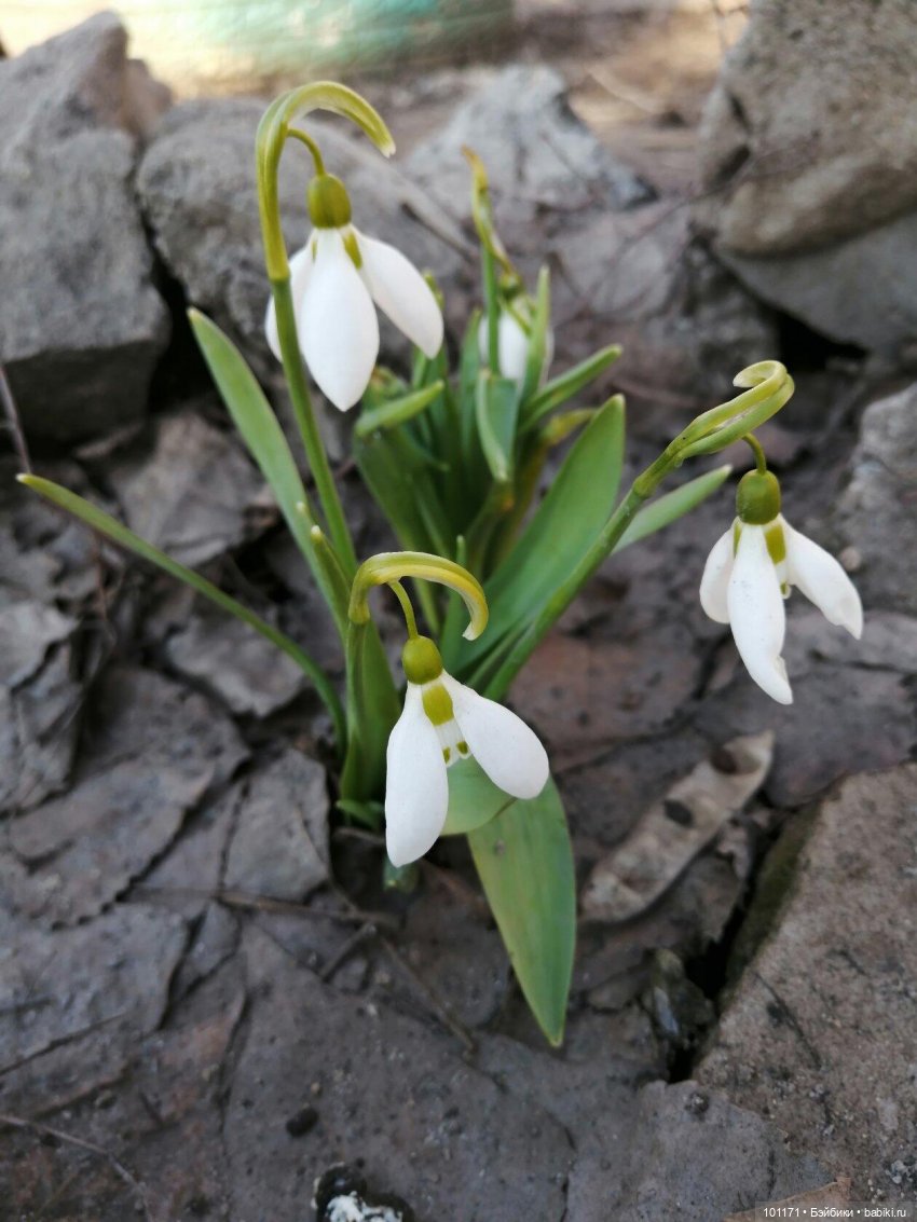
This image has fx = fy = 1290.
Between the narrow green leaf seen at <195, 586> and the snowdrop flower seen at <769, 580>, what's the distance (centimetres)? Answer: 8.7
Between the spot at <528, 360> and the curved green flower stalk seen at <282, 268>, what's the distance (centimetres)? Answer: 6.8
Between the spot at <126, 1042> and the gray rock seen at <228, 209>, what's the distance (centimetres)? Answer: 15.5
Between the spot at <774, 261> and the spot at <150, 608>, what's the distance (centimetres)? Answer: 15.2
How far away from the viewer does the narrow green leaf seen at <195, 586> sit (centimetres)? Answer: 19.5
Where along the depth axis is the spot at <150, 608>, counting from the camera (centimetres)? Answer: 23.8
